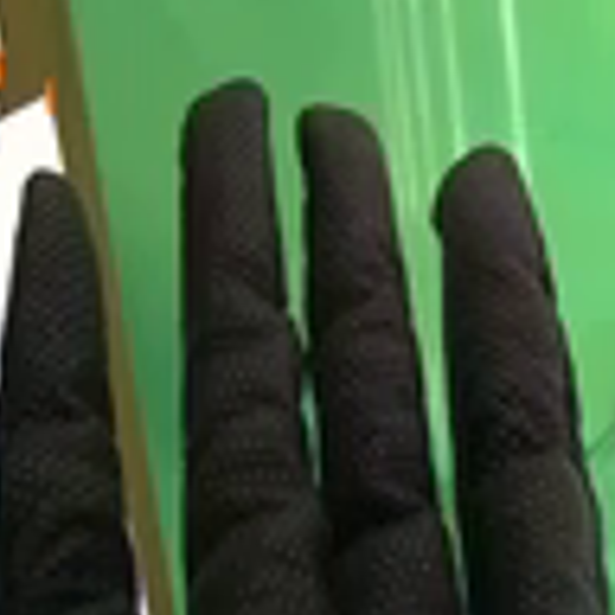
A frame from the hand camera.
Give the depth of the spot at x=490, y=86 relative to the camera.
I'd estimate 55.7 cm.
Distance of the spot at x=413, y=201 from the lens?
The depth is 57.2 cm.
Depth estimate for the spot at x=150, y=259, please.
About 57.4 cm from the camera.
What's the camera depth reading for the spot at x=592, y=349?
The spot at x=592, y=349 sits about 60.5 cm away.
